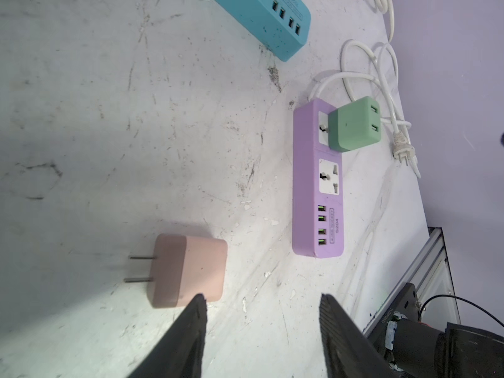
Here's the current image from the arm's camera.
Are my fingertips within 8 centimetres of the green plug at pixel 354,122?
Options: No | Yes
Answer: No
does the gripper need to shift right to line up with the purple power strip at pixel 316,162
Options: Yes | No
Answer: Yes
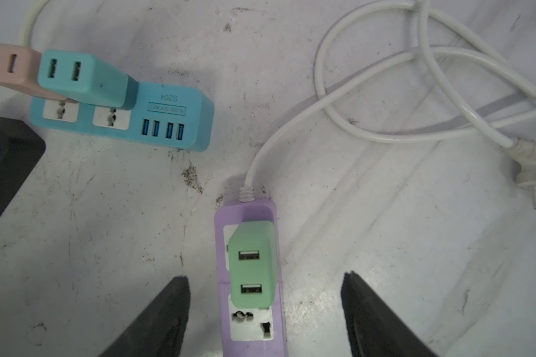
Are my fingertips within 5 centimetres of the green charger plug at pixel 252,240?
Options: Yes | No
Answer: Yes
